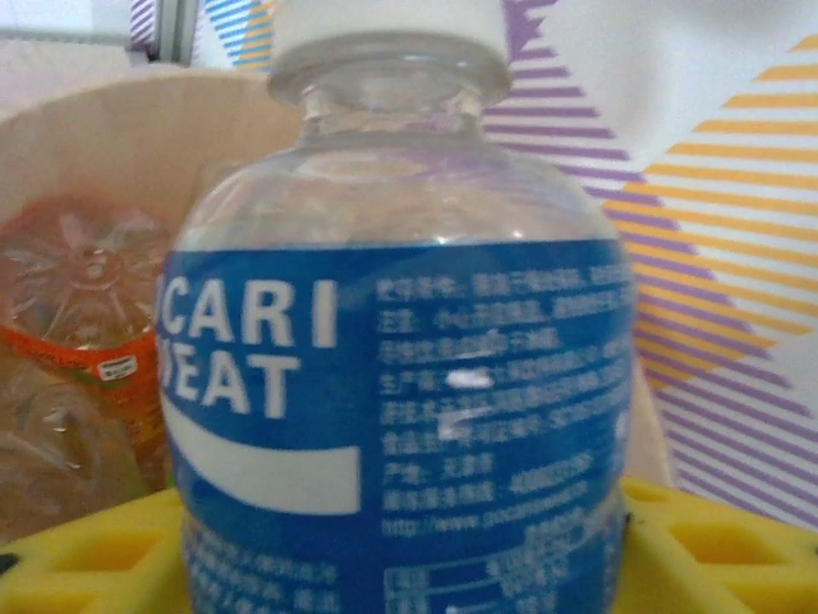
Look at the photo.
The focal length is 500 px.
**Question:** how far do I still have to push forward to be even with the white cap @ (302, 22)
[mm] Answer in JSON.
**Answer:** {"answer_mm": 12}

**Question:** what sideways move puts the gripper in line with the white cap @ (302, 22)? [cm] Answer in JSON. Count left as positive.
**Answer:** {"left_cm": 1.6}

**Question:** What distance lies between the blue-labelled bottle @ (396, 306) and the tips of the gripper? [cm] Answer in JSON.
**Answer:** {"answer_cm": 5.4}

